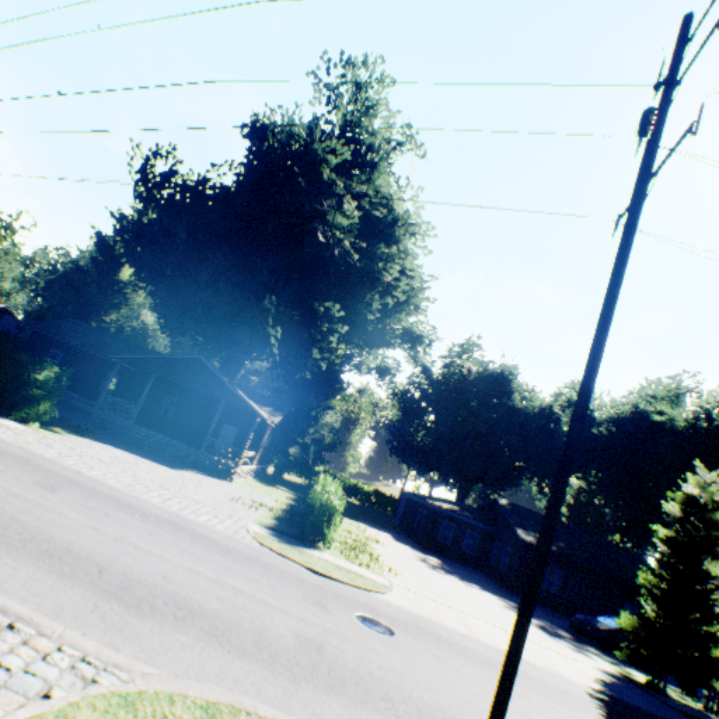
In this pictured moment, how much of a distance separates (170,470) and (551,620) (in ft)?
72.9

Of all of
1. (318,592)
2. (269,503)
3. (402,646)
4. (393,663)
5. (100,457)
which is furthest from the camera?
(269,503)

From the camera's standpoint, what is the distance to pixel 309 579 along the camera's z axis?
13.6 m

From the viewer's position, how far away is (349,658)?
916 centimetres

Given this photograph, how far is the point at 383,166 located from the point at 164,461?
25944mm

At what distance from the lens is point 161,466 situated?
23.1 metres

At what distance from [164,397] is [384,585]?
23631mm

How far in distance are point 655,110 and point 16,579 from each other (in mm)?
12201

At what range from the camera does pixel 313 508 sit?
19418mm

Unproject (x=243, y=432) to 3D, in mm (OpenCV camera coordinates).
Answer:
(-8825, 5468, 33104)

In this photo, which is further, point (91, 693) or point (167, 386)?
point (167, 386)

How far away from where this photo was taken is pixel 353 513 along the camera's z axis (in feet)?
131

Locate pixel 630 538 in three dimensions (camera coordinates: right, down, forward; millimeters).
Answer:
(26921, 17999, 47023)

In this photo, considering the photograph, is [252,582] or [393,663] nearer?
[393,663]

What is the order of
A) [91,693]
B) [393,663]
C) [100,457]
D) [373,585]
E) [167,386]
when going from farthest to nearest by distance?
[167,386]
[100,457]
[373,585]
[393,663]
[91,693]

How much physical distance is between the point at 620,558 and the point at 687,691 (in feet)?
56.5

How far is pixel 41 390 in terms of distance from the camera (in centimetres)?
1890

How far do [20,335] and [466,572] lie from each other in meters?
46.3

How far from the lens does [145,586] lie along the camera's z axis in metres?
8.35

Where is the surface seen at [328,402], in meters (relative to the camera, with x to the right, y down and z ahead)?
(-3.17, 4.27, 44.02)

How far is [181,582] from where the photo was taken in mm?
9271

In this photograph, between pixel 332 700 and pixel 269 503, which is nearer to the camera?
pixel 332 700

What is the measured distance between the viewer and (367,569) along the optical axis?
18.1 m
